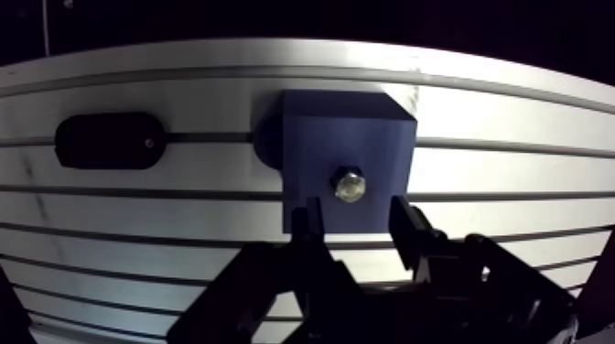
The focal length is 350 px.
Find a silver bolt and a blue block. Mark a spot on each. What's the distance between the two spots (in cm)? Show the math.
Silver bolt: pixel (349, 186), depth ≈ 18.9 cm
Blue block: pixel (347, 128), depth ≈ 18.5 cm
Offset in the image plane ≈ 3.1 cm
Depth offset = 18.9 - 18.5 = 0.4 cm
Straight-line distance = sqrt(offset in the image plane^2 + depth offset^2) = sqrt(3.1^2 + 0.4^2) = 3.1 cm
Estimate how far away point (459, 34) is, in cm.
22.8
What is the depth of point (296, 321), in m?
0.352
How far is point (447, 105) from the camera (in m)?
0.250
